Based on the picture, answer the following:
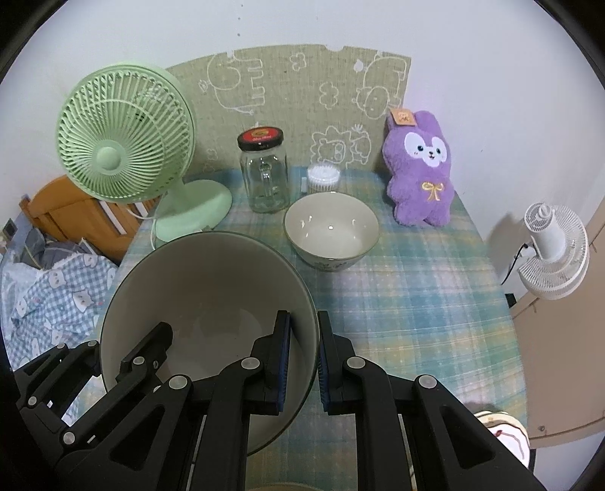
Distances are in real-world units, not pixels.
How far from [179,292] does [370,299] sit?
0.790 ft

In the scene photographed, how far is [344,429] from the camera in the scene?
0.20 metres

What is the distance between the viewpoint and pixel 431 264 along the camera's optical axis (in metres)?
0.33

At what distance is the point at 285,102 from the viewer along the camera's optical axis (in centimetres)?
36.2

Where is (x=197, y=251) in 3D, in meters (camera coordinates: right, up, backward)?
(-0.064, 0.004, -0.134)

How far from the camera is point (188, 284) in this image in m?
0.14

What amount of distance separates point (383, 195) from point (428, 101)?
0.734 ft

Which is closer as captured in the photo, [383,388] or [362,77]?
[383,388]

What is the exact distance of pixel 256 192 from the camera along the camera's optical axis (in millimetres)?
365

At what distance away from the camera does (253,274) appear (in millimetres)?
133

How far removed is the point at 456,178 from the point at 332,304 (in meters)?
0.45

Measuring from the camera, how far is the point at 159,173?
0.790 ft

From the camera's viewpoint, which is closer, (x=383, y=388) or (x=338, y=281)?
(x=383, y=388)

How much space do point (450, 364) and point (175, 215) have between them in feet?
1.66

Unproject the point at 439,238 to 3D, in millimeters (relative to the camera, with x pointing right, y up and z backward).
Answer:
(249, 36, -365)

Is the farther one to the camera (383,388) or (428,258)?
(428,258)

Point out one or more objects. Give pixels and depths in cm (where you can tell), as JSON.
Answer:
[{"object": "green fan", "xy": [125, 151], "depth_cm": 18.6}, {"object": "plaid tablecloth", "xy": [408, 302], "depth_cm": 29.6}, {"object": "smaller white bowl", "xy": [332, 231], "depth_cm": 34.0}, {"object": "black lid", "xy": [260, 139], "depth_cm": 30.5}, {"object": "purple plush rabbit", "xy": [422, 173], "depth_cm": 33.1}, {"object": "white fan", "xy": [554, 249]}]

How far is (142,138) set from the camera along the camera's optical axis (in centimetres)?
18.6
